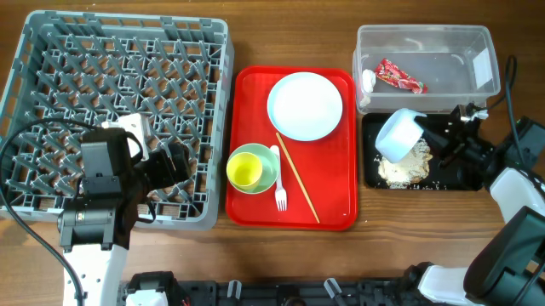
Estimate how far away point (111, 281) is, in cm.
46.4
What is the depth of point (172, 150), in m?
0.659
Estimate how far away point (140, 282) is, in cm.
68.6
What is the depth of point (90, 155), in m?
0.509
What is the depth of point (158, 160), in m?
0.638
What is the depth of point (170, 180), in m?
0.648
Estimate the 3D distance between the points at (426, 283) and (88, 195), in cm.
55.2
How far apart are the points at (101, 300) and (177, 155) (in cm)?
27.5
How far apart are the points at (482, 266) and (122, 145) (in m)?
0.489
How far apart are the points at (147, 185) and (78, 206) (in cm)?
13.1
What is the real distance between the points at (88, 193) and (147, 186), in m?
0.099
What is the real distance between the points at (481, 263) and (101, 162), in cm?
49.8
